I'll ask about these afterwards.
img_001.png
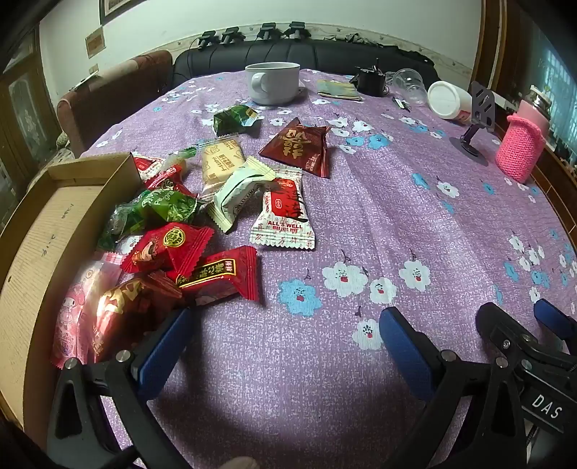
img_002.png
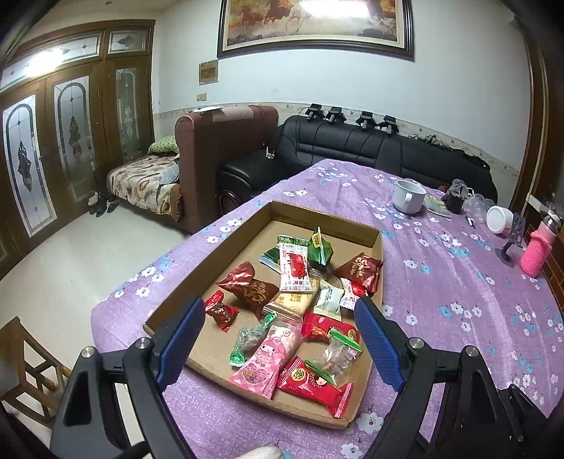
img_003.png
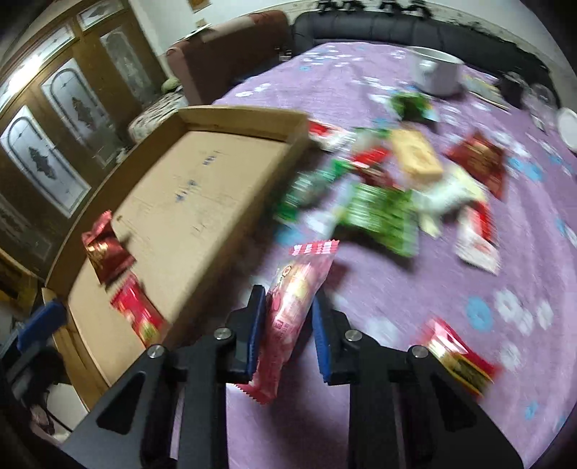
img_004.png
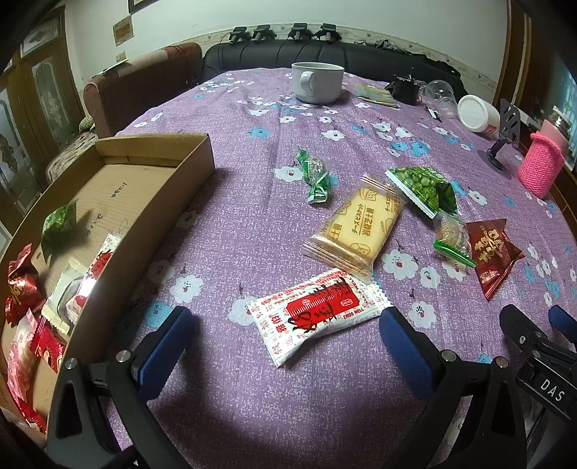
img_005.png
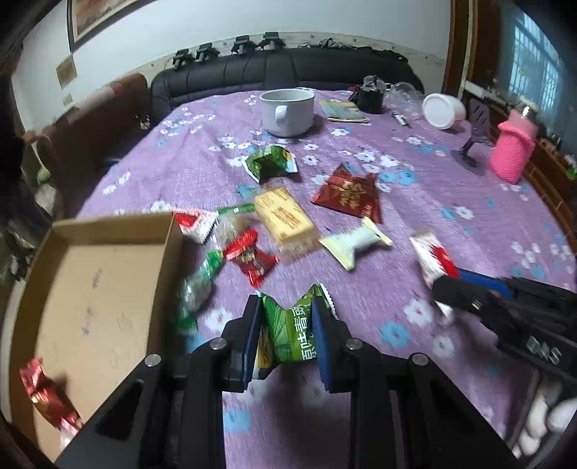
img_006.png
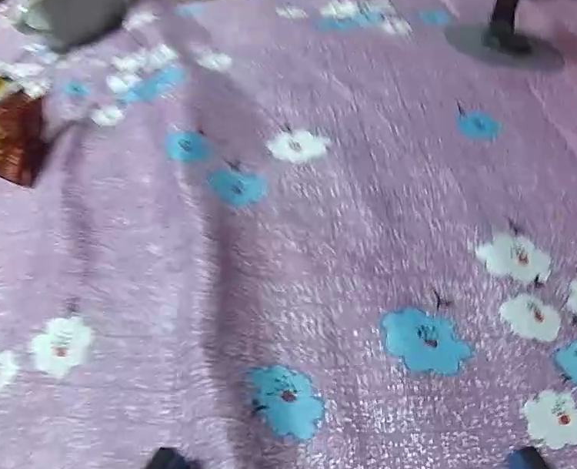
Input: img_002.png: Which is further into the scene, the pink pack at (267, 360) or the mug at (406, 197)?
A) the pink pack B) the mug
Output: B) the mug
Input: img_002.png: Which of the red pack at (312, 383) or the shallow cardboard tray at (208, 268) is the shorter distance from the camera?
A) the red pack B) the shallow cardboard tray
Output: A) the red pack
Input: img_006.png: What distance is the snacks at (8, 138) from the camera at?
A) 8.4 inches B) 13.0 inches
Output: A) 8.4 inches
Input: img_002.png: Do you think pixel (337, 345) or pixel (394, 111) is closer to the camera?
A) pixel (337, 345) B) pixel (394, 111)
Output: A) pixel (337, 345)
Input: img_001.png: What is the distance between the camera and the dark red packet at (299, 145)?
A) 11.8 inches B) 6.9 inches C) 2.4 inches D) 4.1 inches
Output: B) 6.9 inches
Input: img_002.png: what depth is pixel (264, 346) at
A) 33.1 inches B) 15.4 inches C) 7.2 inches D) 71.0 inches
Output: C) 7.2 inches
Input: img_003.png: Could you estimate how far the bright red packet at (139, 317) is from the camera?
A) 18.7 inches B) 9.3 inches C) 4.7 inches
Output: C) 4.7 inches
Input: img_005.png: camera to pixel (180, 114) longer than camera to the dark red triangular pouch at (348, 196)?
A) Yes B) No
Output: A) Yes
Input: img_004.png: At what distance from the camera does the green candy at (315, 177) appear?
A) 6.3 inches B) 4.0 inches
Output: A) 6.3 inches
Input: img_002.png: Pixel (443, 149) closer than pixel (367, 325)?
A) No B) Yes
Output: A) No
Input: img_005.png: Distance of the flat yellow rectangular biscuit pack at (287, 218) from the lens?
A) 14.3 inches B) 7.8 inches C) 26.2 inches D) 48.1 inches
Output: B) 7.8 inches
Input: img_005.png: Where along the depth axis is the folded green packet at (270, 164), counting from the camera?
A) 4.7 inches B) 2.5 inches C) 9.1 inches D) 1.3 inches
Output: C) 9.1 inches
